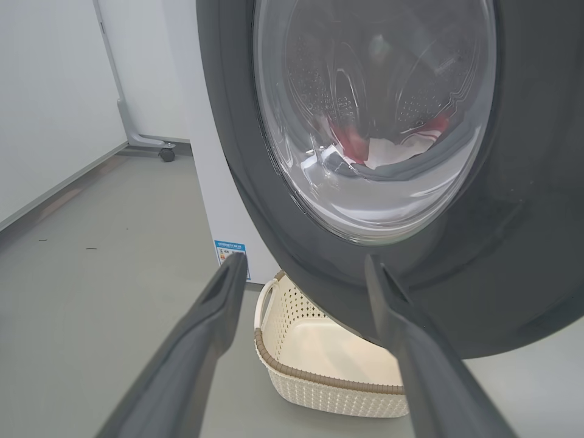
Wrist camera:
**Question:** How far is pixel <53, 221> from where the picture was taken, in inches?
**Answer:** It's roughly 36.2 in from the lens.

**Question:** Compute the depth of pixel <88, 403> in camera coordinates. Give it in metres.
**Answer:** Roughly 0.474 m from the viewpoint.

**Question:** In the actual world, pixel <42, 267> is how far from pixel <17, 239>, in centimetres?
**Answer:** Roughly 19.1 cm.

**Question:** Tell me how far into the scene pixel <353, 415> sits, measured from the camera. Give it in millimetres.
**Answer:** Somewhere near 421 mm.

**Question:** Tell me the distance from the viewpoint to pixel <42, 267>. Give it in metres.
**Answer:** 0.749 m.

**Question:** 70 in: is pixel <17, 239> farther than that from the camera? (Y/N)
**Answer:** N

